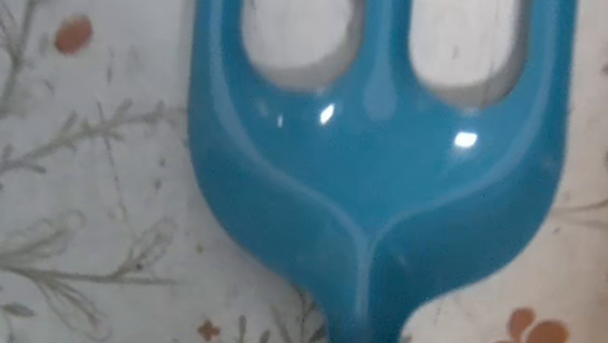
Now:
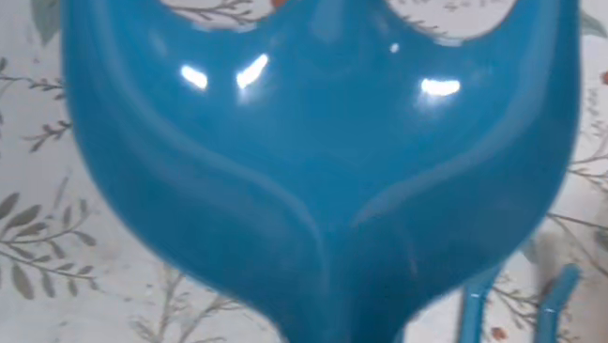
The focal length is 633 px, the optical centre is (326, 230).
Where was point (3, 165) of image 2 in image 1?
out of view
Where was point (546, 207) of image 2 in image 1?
moved
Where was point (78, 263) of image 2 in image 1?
out of view
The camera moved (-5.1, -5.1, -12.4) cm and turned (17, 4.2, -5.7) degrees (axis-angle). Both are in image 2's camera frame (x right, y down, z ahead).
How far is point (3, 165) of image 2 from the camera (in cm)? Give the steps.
Same point in image 1: out of view, so can't triangulate
Depth by eye: about 24.7 cm
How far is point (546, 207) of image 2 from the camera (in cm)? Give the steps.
Same point in image 1: it moved, so can't triangulate
Depth by eye: about 9.8 cm
